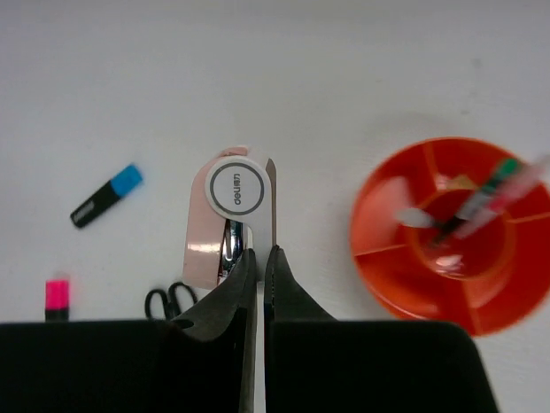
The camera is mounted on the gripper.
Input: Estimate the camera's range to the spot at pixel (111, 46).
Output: 18.0 inches
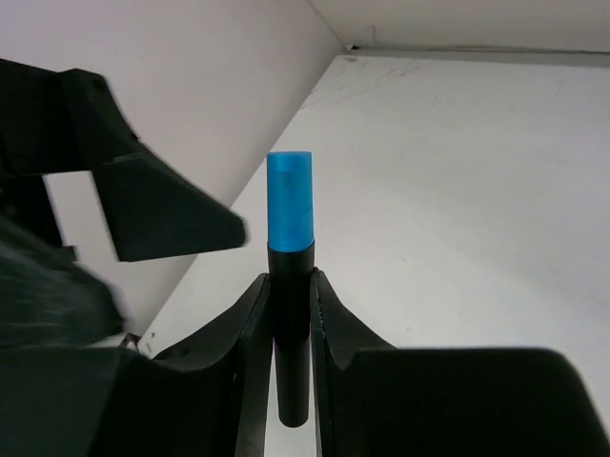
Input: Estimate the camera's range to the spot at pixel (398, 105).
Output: 21.7 inches
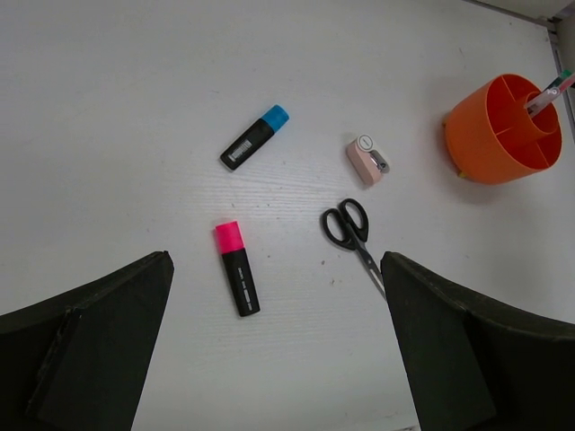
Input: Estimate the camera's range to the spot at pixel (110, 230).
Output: 14.2 inches
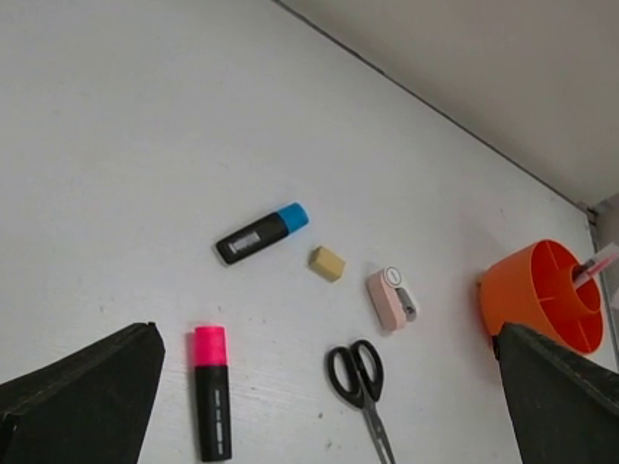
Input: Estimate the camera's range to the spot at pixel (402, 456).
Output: 20.7 inches
